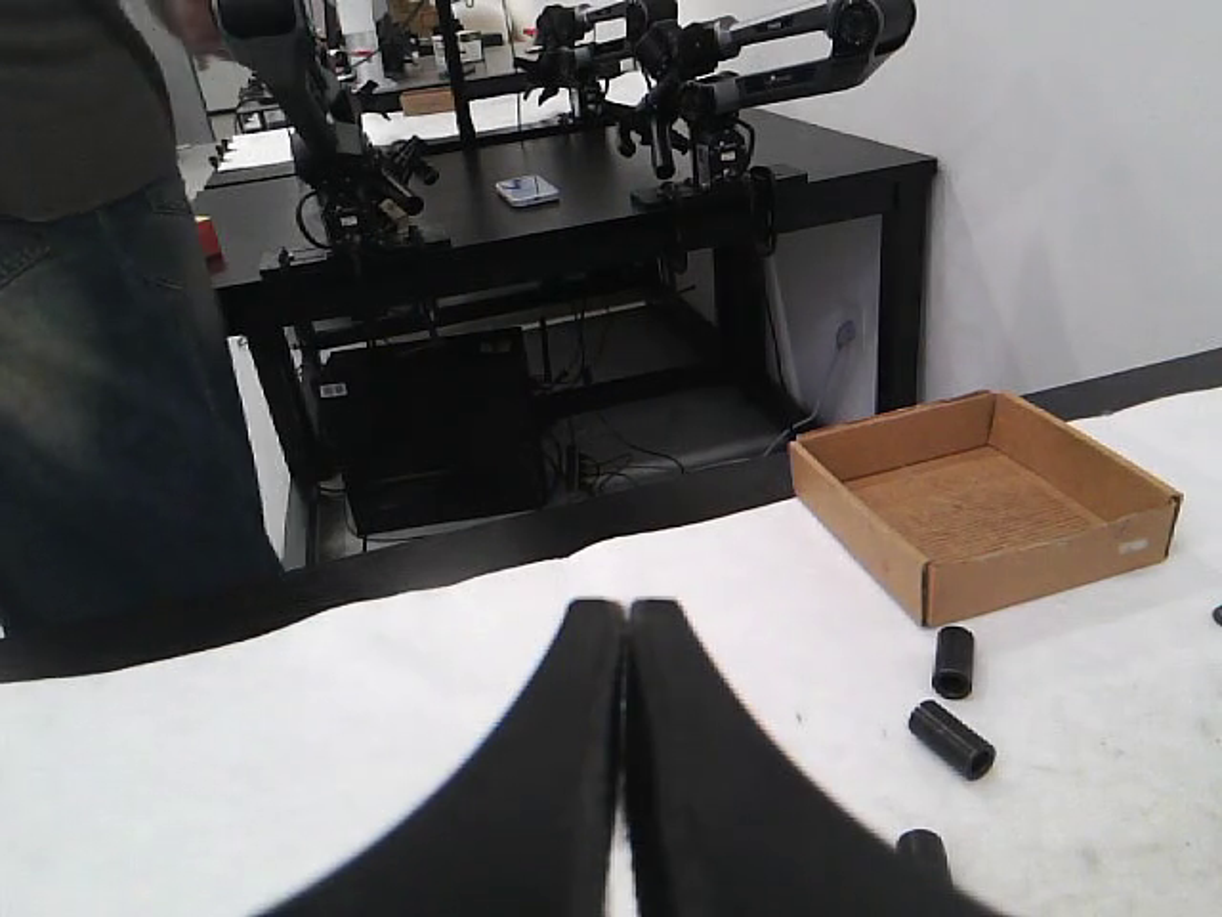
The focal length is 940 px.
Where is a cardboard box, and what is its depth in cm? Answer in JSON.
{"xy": [1032, 562], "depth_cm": 48.2}
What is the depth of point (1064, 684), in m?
0.44
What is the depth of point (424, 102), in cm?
278.8
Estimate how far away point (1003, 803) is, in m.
0.39
